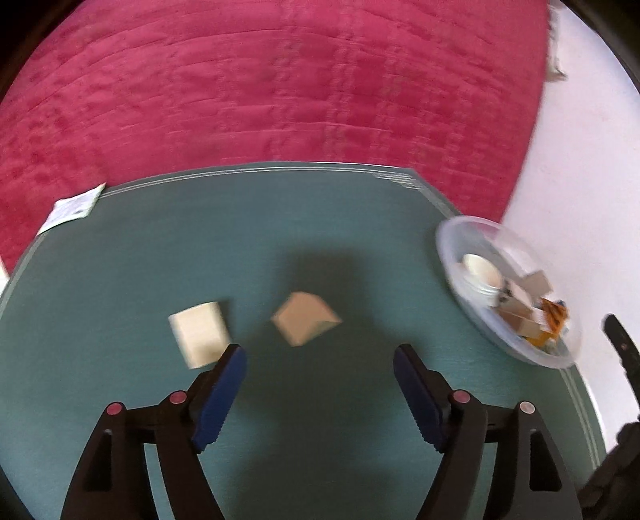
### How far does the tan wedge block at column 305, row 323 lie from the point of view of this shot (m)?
0.181 m

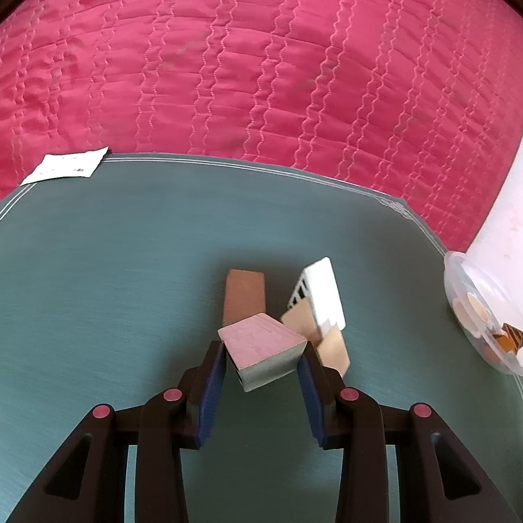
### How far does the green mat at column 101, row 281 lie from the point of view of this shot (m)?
0.168 m

